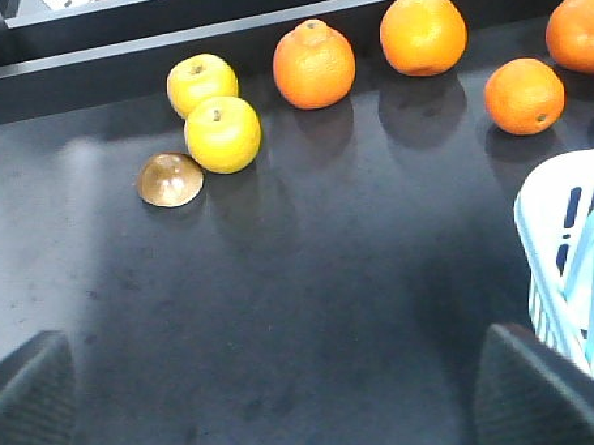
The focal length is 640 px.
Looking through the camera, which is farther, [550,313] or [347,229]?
[347,229]

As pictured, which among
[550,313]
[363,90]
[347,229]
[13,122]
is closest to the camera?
[550,313]

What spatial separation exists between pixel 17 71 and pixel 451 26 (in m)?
0.503

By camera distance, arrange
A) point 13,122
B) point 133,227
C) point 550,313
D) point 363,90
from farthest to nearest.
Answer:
point 13,122 → point 363,90 → point 133,227 → point 550,313

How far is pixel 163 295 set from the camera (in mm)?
609

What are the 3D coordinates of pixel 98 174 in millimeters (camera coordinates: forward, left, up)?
(728, 225, 55)

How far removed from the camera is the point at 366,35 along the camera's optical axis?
0.777 meters

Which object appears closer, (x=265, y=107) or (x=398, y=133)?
(x=398, y=133)

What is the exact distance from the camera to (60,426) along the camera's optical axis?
0.347 feet

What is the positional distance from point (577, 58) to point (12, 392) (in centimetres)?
70.2

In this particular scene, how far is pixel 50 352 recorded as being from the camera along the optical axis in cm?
10.2

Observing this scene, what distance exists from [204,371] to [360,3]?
1.485 feet

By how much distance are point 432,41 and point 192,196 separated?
302mm

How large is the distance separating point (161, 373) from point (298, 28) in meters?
0.392

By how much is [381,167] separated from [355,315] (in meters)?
0.177

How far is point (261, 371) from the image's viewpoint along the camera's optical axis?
54.5cm

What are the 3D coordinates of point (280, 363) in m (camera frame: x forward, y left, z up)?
(0.547, 0.014, -0.119)

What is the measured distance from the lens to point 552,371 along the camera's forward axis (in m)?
0.099

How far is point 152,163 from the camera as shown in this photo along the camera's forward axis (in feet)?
2.251

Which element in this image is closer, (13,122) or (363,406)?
(363,406)

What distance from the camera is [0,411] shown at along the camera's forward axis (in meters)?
0.086

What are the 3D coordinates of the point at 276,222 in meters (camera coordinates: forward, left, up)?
(0.645, 0.021, 0.000)

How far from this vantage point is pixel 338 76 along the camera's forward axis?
0.700 metres
